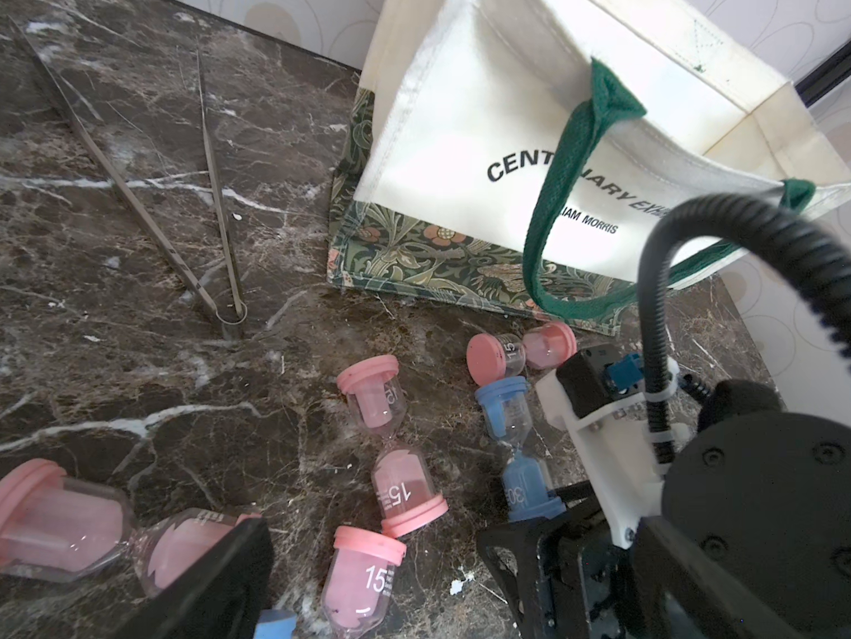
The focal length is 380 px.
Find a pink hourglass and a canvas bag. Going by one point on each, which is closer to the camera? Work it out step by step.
Pink hourglass: pixel (412, 503), depth ~ 22.9 cm
Canvas bag: pixel (494, 71), depth ~ 18.6 cm
Compare the depths: 18.6 < 22.9
Closer: canvas bag
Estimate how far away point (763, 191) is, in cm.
23.4
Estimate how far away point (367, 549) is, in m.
0.203
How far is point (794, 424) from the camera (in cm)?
11.1
